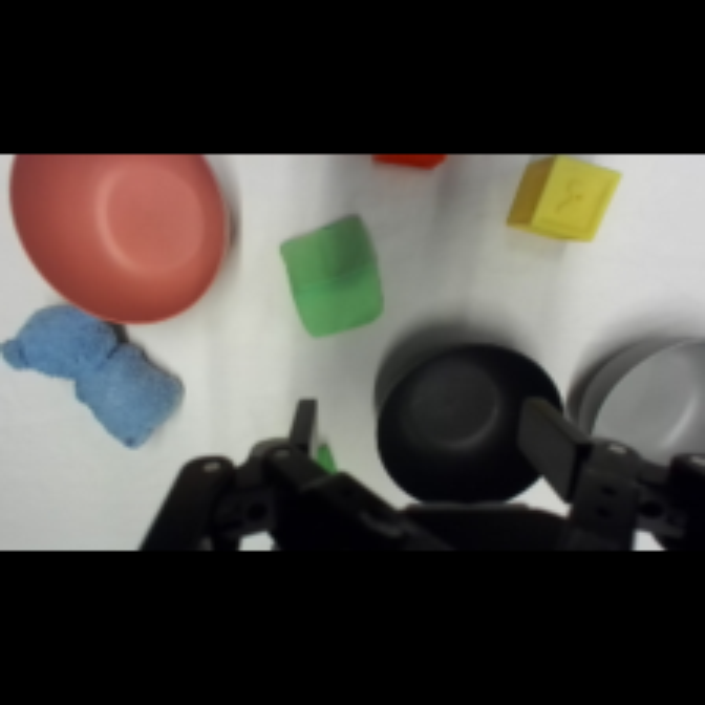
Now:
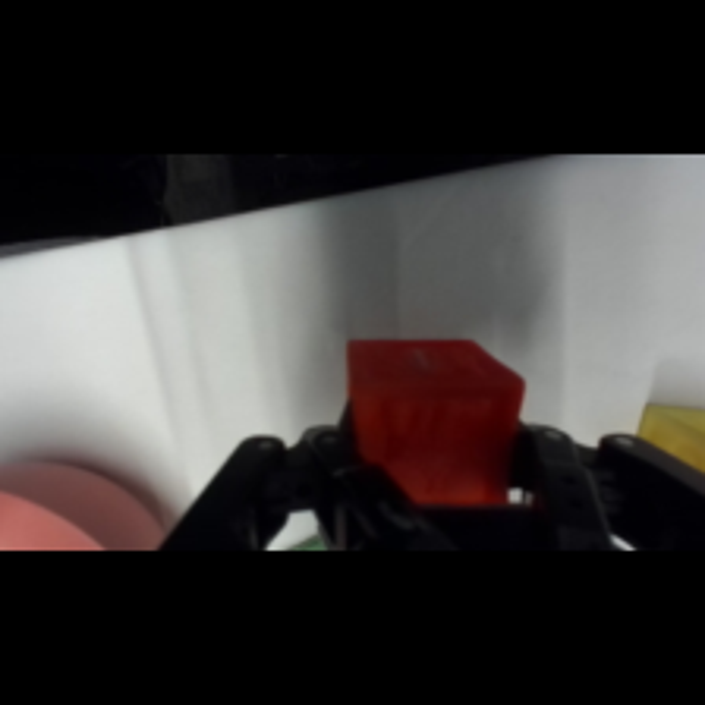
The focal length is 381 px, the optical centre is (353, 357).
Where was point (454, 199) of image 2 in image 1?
out of view
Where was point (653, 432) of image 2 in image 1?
[526, 177]
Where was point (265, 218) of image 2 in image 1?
out of view
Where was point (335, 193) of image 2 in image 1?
out of view
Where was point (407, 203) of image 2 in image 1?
out of view
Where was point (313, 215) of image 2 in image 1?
out of view
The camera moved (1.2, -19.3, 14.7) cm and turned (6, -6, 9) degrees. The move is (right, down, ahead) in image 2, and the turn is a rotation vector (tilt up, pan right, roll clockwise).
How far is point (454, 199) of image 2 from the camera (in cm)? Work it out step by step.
In image 1: out of view, so can't triangulate
Estimated depth ≈ 18.7 cm
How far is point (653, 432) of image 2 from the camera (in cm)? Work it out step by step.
In image 1: (526, 177)
Lens distortion: small
Without the rotation = (526, 177) rotated by (-6, 6, -9) degrees = (539, 189)
Disparity in y = 189 − 432 = -243 px
Pixels from centre = 189 − 357 = -168 px
Depth = (focal length × move down − pixels from centre × move ahead) / disparity = (381 × (-19.3) − (-168) × 14.7) / (-243) = (-7353.3 − (-2469.6)) / (-243) = -4883.7 / (-243) = 20.1 cm
